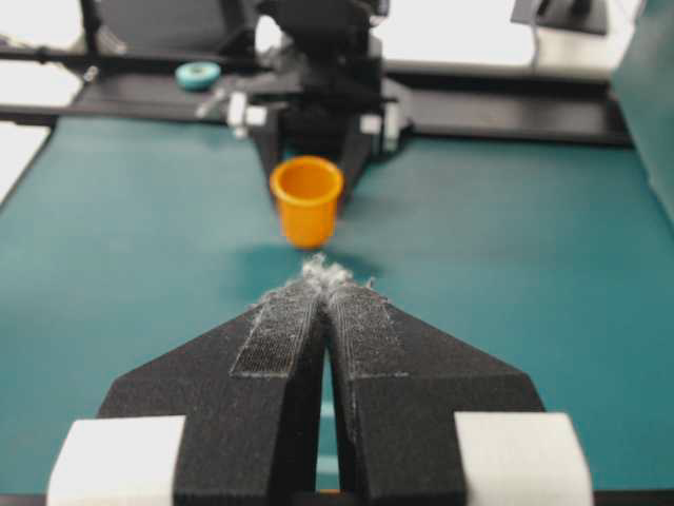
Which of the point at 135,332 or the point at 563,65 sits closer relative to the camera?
the point at 135,332

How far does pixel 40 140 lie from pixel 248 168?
0.215 metres

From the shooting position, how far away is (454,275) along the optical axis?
0.525 metres

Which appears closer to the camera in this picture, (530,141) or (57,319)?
(57,319)

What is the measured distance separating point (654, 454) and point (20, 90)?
0.704 m

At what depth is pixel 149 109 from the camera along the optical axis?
713 millimetres

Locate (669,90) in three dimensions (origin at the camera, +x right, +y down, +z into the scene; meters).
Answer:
(0.304, -0.156, 0.617)

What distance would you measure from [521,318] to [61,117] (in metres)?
0.500

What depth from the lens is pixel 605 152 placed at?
27.76 inches

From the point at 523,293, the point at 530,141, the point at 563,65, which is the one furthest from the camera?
the point at 563,65

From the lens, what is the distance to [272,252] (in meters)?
0.541

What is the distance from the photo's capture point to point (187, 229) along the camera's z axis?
0.558 metres

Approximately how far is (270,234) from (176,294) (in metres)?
0.100

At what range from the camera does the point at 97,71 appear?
2.579 ft

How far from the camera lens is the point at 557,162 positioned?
2.239 feet

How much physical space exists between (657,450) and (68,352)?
0.370 m

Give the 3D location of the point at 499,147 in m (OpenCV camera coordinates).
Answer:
(0.171, -0.119, 0.702)

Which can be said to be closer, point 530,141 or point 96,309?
point 96,309

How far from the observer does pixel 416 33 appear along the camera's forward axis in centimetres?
98.0

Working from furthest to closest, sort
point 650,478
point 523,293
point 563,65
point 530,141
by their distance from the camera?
point 563,65, point 530,141, point 523,293, point 650,478

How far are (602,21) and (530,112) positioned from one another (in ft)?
1.460

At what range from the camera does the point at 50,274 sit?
1.659 ft

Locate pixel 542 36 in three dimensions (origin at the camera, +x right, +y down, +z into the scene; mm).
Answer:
(315, -340, 1026)
